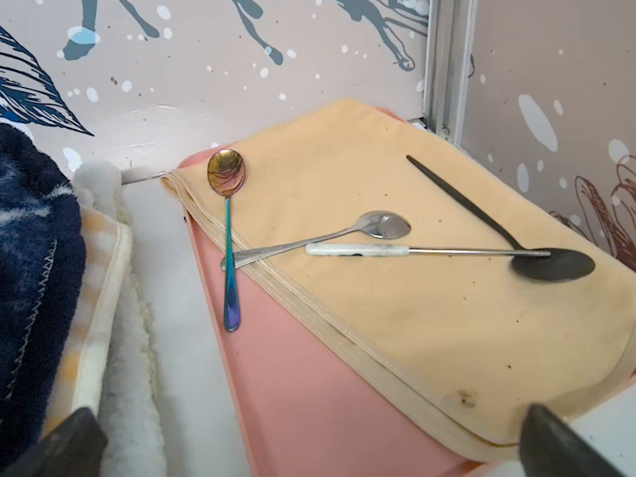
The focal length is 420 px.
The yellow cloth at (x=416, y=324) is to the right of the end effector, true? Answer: Yep
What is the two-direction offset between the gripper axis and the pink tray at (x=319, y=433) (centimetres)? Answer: right: 1, down: 13
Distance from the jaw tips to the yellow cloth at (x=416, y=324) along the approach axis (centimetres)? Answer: 15
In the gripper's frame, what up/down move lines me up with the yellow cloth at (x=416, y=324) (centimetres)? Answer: down: 12
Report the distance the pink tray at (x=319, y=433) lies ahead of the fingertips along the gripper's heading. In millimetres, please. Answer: 91
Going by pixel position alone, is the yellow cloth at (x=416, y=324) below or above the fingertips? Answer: Above
